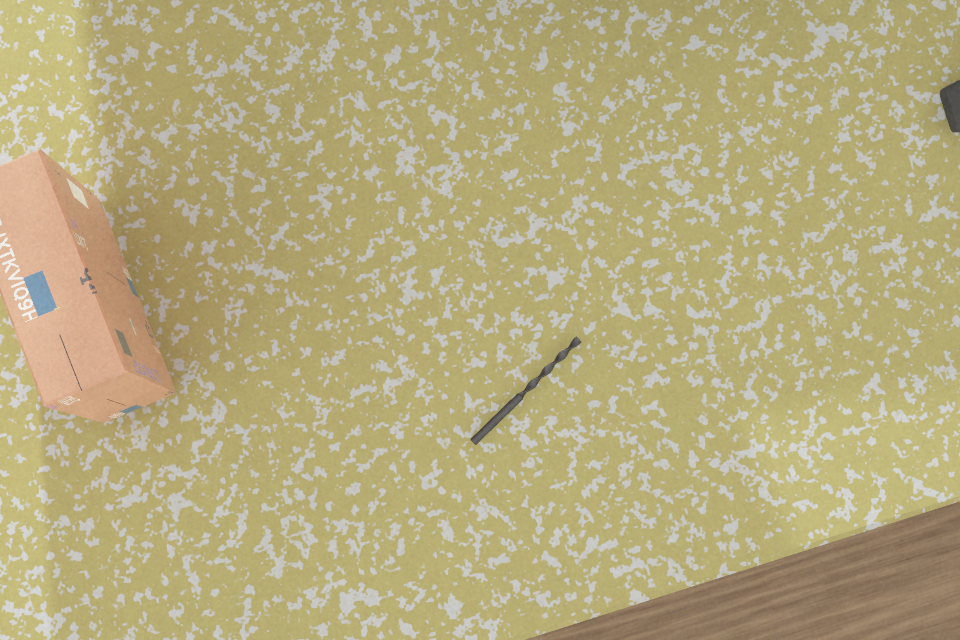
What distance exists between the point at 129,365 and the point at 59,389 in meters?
0.023

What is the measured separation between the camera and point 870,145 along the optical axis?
60.1cm

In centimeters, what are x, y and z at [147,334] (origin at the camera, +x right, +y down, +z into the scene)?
(-11.9, 0.5, 57.8)

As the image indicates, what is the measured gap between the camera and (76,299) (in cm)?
51.1

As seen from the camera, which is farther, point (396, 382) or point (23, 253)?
point (396, 382)

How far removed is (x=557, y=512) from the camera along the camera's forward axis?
58.4 centimetres

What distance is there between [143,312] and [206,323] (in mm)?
23

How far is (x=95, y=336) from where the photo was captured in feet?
1.672

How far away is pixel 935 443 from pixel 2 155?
1.175ft

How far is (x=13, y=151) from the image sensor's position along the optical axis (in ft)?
1.973

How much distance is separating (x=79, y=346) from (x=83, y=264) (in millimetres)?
26

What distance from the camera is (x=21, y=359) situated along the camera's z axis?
1.941 feet

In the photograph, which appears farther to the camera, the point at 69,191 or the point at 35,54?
the point at 35,54

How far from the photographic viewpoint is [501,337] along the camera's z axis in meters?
0.592

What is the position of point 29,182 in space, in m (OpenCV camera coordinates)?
(-0.143, -0.044, 0.516)

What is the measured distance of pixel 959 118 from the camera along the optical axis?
59.3cm
